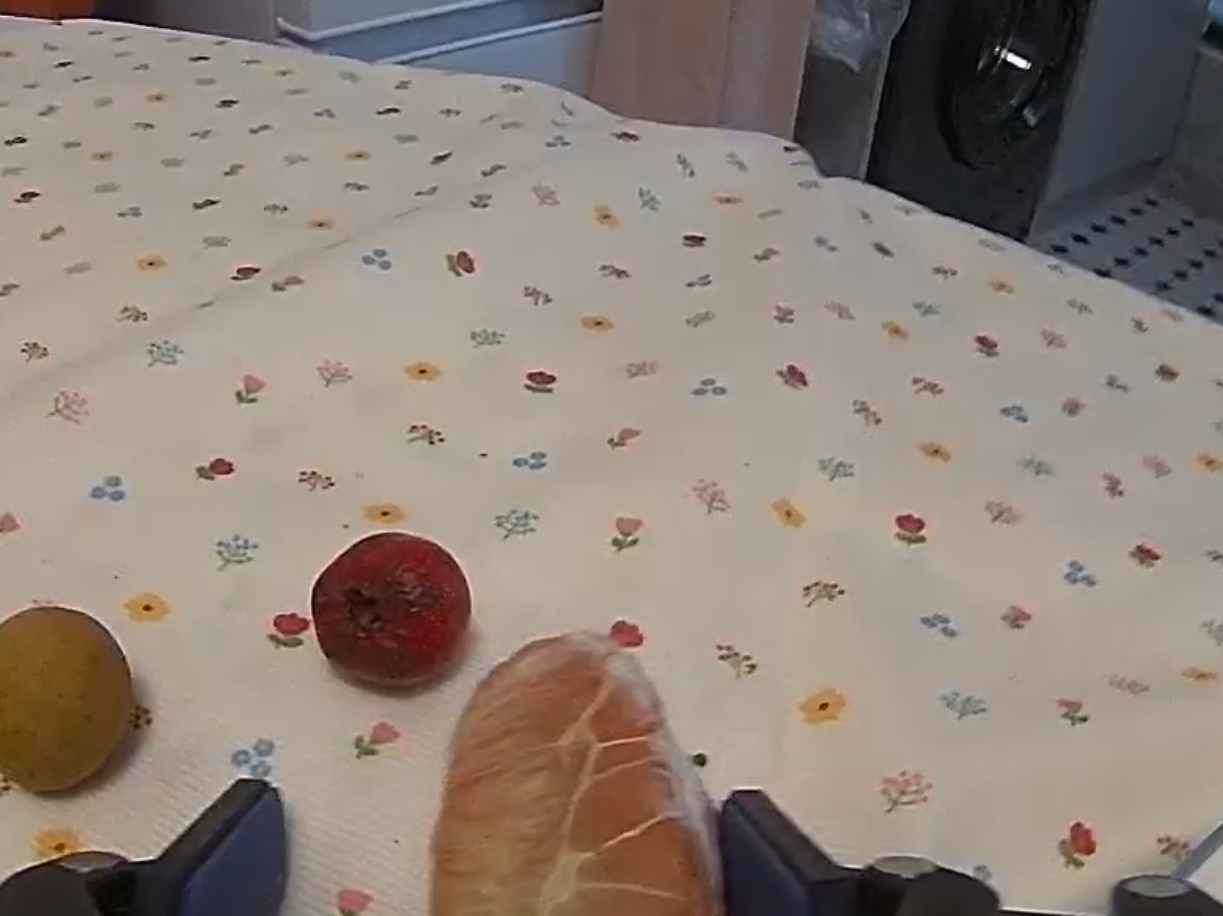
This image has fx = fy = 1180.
<question>If the arm on the image's right takes whichever of the two is further right, which does it take, the small yellow fruit at x=52, y=690 or the dark red fruit at x=392, y=597?</question>
<answer>the dark red fruit</answer>
<question>From the camera's view, which side of the small yellow fruit at x=52, y=690 should you push, right or left, to slide it away from the dark red fruit at x=392, y=597?</question>
<answer>right</answer>
